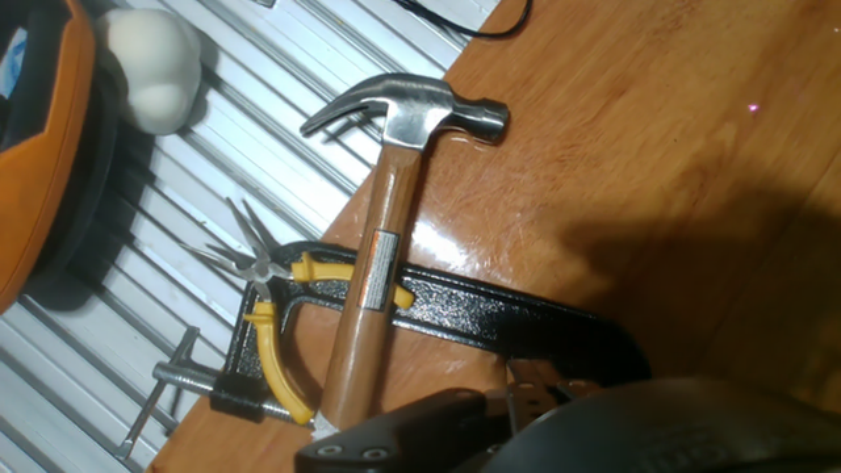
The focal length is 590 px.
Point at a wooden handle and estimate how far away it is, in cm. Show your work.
Pixel: (363, 323)
Endpoints: (351, 283), (393, 293)
Size in pixels = √((393 − 351)² + (293 − 283)²) = 43 px
Real size ≈ 2.9 cm
Depth = focal length × real size ÷ size in pixels = 590 × 2.9 ÷ 43 = 39.8 cm
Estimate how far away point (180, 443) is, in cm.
45.3
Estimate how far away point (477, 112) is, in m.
0.403
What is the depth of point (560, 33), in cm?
43.0
